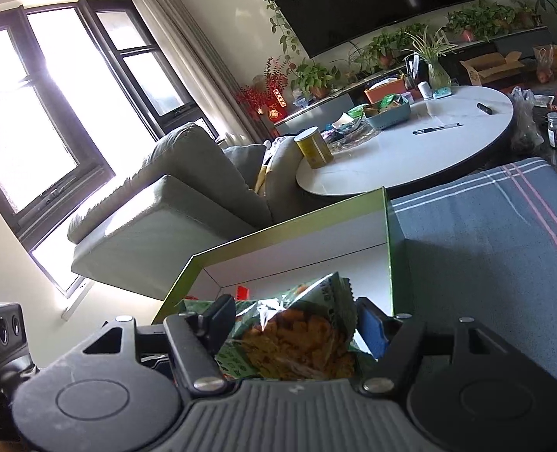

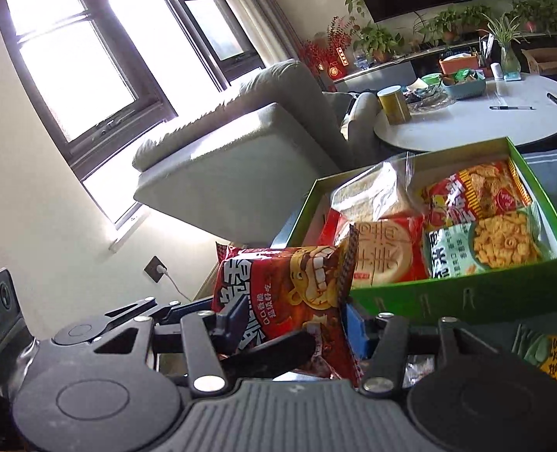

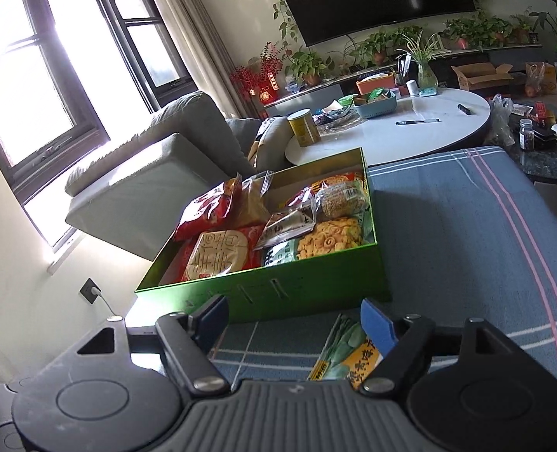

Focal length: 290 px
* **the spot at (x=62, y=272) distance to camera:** 930 mm
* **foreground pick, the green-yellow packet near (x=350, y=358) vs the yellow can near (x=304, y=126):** The green-yellow packet
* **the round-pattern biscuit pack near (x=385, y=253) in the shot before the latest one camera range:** 248 mm
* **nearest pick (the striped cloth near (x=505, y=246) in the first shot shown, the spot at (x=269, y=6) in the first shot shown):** The striped cloth near (x=505, y=246) in the first shot shown
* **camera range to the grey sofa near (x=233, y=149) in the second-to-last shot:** 553 mm
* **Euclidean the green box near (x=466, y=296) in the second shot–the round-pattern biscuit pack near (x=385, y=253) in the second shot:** 88 mm
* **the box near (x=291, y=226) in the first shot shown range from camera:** 324 mm
